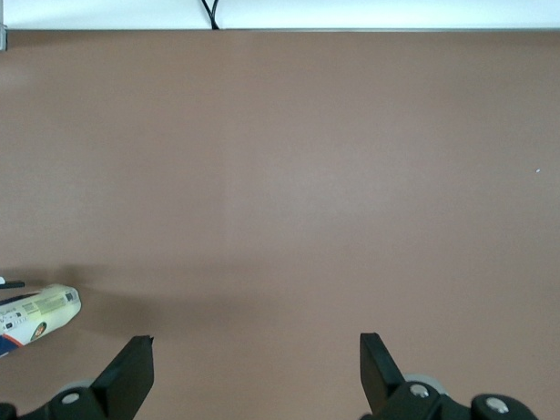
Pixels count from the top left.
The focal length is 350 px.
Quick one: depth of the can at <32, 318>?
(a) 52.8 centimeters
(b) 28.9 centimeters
(a)
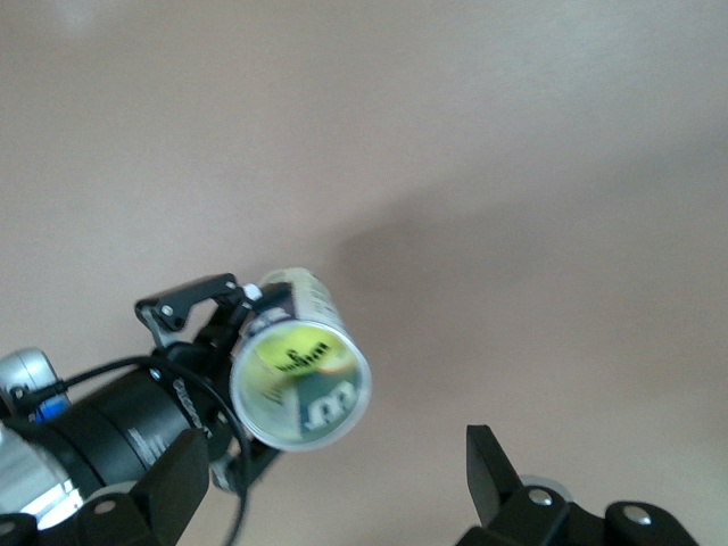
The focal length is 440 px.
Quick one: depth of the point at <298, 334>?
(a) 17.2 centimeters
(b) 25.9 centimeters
(b)
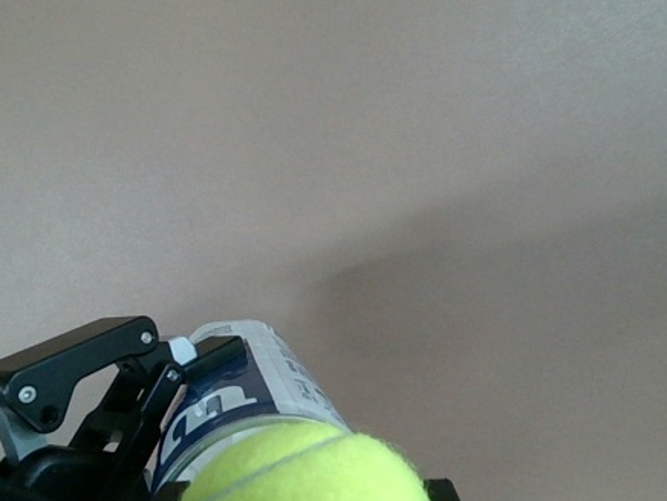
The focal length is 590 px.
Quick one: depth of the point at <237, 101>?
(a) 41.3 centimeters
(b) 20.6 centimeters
(a)
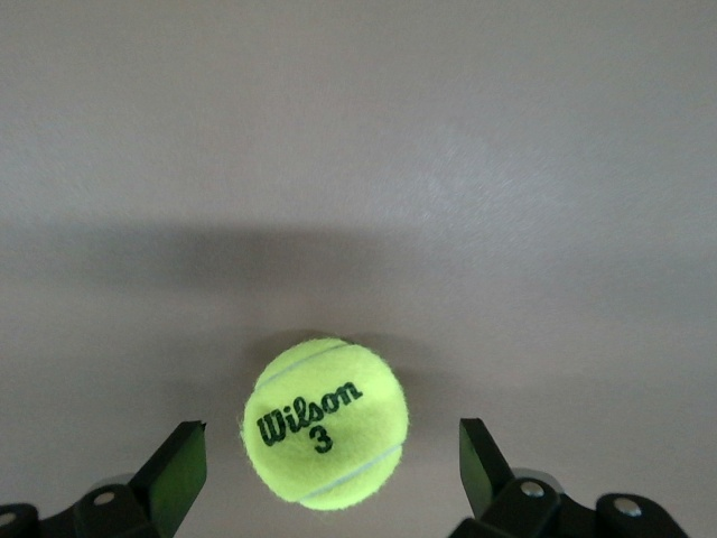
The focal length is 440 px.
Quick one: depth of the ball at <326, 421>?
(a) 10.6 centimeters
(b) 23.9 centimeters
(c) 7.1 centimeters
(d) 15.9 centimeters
(d)
